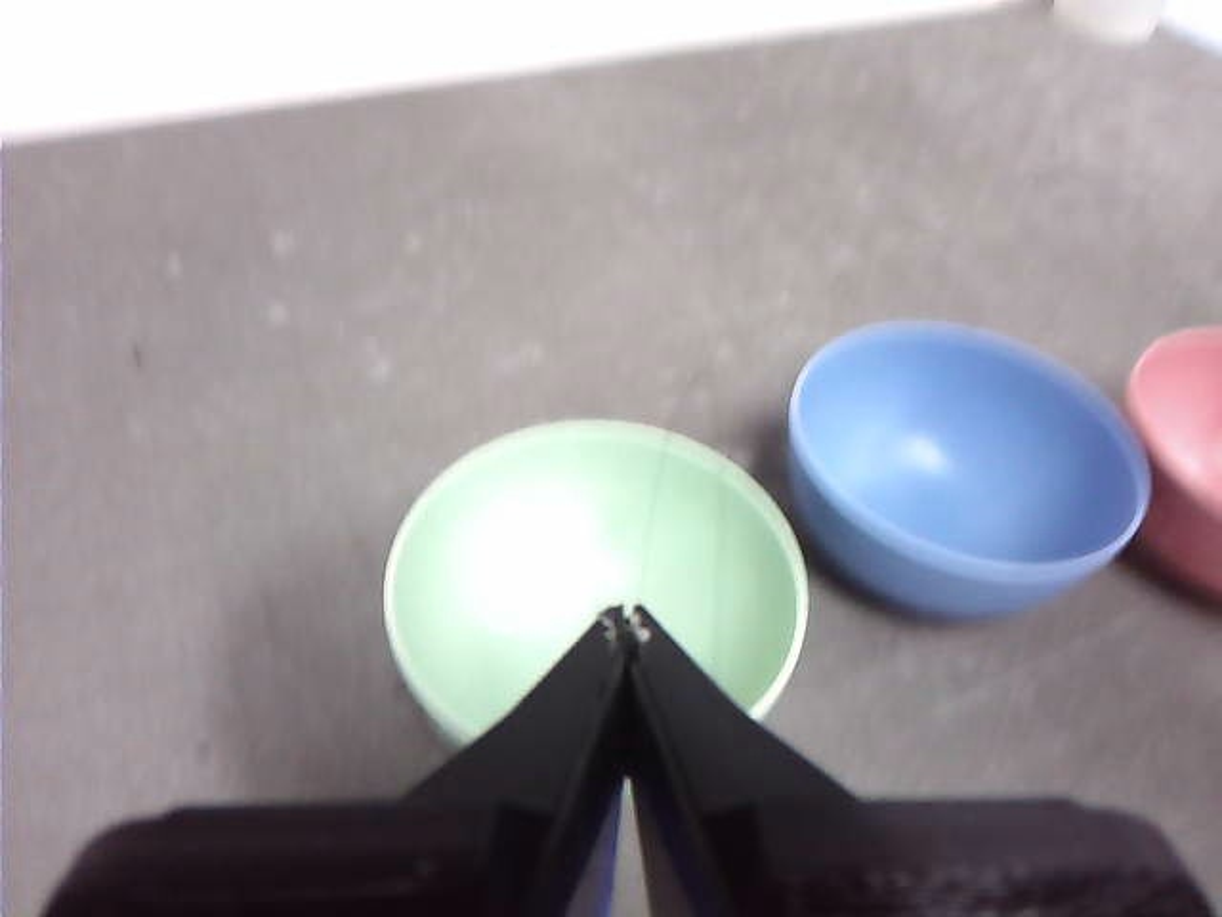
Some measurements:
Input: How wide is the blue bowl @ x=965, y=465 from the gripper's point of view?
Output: 5.9 in
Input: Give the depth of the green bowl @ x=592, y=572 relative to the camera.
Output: 15.1 in
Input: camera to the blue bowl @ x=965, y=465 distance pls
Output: 17.3 in
